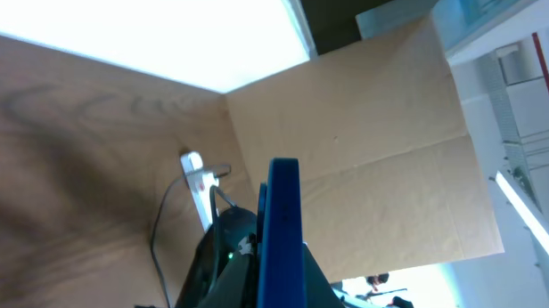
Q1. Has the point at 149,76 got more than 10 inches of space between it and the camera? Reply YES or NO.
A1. YES

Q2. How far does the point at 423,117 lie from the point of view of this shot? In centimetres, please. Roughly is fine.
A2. 93

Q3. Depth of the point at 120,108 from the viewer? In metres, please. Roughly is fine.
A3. 0.56

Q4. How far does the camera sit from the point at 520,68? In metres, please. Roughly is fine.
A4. 2.59

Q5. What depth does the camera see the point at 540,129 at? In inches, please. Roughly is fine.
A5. 100

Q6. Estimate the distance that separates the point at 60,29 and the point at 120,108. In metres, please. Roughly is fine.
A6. 0.17

